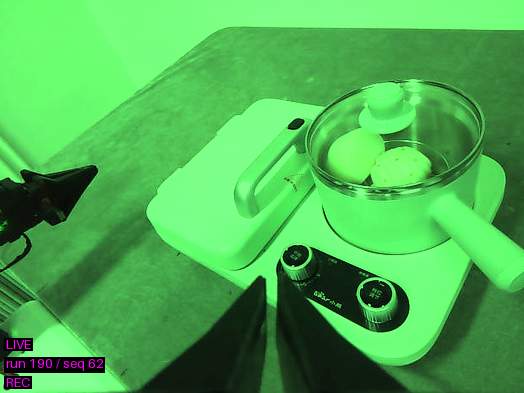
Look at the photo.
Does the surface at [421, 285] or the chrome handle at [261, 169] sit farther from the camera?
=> The chrome handle at [261, 169].
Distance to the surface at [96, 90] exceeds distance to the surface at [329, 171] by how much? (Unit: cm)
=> Roughly 114.9 cm.
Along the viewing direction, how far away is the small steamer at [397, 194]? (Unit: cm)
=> Roughly 30.6 cm.
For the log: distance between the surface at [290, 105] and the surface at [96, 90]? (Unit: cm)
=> Roughly 125.6 cm.
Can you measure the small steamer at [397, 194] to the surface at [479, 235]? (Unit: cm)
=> Roughly 6.5 cm.
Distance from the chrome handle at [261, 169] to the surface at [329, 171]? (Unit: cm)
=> Roughly 7.1 cm.
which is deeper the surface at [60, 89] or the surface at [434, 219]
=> The surface at [60, 89].
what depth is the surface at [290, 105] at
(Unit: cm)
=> Roughly 53.5 cm.
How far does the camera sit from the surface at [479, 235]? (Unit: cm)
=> Roughly 28.3 cm.
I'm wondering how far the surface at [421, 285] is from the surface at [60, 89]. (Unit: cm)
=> Roughly 148.2 cm.
